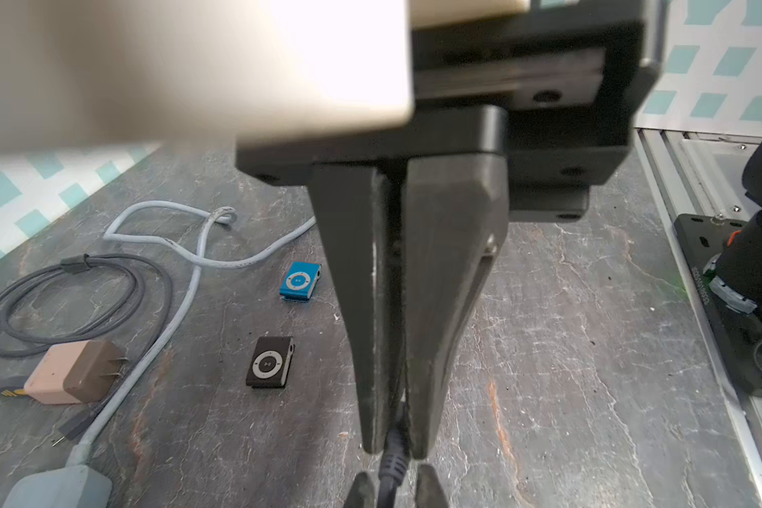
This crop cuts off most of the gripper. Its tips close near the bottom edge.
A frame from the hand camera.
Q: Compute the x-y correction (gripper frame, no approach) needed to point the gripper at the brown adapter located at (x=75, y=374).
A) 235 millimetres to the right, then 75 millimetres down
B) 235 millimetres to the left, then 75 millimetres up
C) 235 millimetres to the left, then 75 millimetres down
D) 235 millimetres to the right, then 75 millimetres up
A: C) 235 millimetres to the left, then 75 millimetres down
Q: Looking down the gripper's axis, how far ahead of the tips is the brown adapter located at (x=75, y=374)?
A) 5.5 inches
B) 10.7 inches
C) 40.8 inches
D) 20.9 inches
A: A) 5.5 inches
